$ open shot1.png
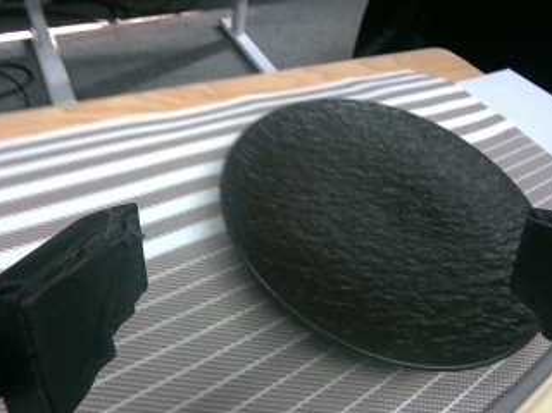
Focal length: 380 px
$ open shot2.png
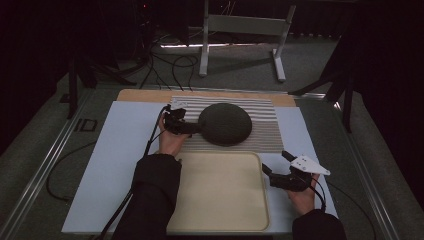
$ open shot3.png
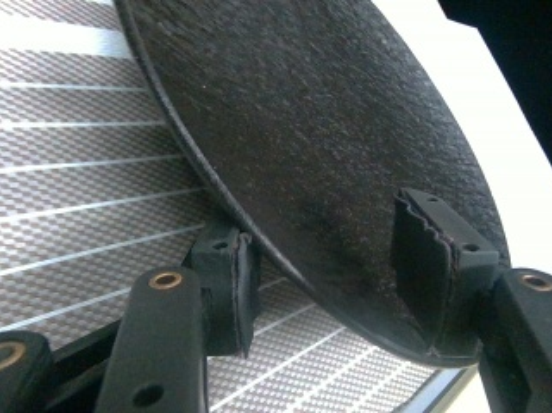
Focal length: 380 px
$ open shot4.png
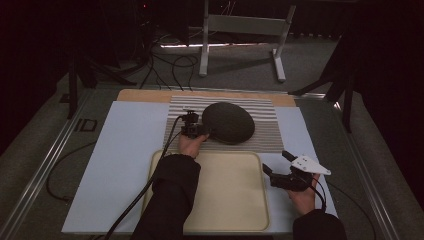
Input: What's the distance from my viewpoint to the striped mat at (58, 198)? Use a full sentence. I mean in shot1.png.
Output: The striped mat at (58, 198) has a depth from the camera of 22.1cm.
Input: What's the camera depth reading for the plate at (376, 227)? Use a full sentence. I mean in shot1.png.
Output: Measured from the camera, the plate at (376, 227) is 23.2cm away.
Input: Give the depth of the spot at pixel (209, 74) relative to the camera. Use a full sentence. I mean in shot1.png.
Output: The distance from the camera to the spot at pixel (209, 74) is 147.3cm.
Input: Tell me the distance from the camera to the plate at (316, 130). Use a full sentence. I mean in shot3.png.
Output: The image puts the plate at (316, 130) at a depth of 15.7cm.
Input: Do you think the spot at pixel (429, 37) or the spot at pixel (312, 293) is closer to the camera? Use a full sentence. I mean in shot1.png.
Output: In the depth comparison of the spot at pixel (429, 37) and the spot at pixel (312, 293), the closer one is the spot at pixel (312, 293).
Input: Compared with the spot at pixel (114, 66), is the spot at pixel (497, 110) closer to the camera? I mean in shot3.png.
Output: No.
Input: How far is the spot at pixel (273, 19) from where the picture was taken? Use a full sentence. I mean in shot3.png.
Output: The spot at pixel (273, 19) is at a depth of 16.2cm.
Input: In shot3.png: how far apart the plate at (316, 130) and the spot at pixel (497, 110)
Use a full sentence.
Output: Taking depth into account, the plate at (316, 130) and the spot at pixel (497, 110) are 26.8cm apart.
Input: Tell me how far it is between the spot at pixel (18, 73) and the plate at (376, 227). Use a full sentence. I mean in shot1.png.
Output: In the real scene, the spot at pixel (18, 73) and the plate at (376, 227) are separated by 150.6cm, point to point.
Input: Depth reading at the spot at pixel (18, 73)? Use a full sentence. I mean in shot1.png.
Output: The spot at pixel (18, 73) lies at roughly 131.1cm from the camera.
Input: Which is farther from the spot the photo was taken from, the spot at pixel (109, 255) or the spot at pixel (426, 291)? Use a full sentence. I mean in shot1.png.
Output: Between the spot at pixel (109, 255) and the spot at pixel (426, 291), the one lying at greater depth is the spot at pixel (426, 291).
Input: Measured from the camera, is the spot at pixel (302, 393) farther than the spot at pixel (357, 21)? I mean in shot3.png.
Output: No.
